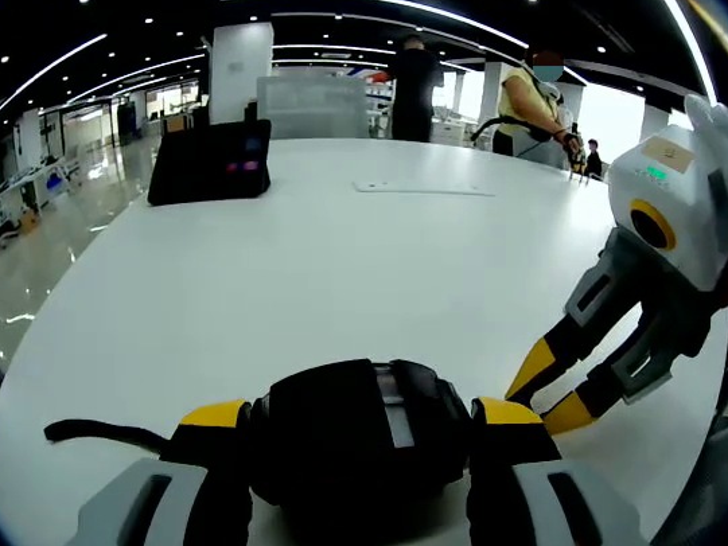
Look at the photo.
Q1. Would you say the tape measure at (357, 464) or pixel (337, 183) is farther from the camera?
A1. I'd go with pixel (337, 183).

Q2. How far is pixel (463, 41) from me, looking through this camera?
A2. I'd estimate 3.97m.

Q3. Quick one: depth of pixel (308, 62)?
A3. It's roughly 5.19m from the lens.

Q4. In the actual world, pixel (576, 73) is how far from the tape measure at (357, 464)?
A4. Roughly 6.84m.

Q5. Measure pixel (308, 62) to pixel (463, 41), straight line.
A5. I get 3.47m.

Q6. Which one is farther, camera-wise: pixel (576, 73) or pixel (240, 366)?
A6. Pixel (576, 73) is deeper.

